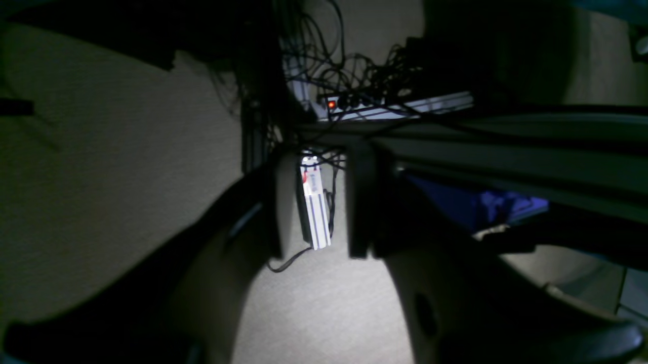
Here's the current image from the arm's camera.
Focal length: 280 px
### Work out how far pixel [103, 137] is from the camera's viewpoint.
1. 2.789 m
2. 0.698 m
3. 5.576 m
4. 1.395 m
2.

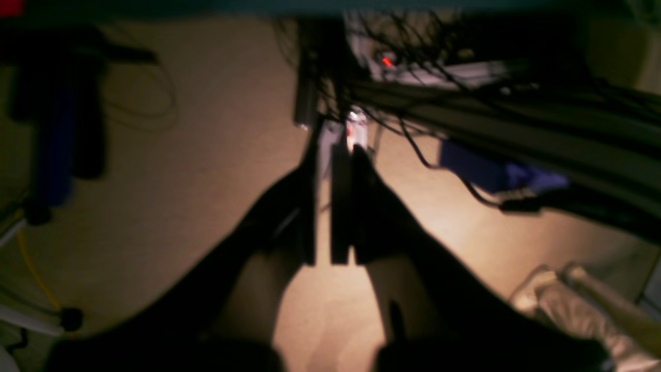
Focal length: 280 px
### Work out how far pixel [263, 145] is from the camera's viewpoint.
1. 1.089 m
2. 2.372 m
3. 1.607 m
4. 0.738 m
4.

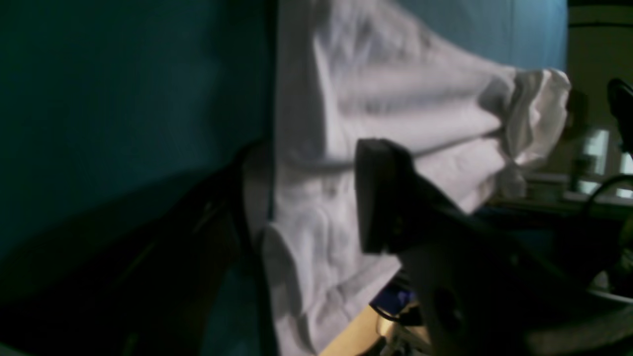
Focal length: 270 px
### Work out how far pixel [171, 21] is from the camera's viewpoint.
1. 0.196 m
2. 0.098 m
2.

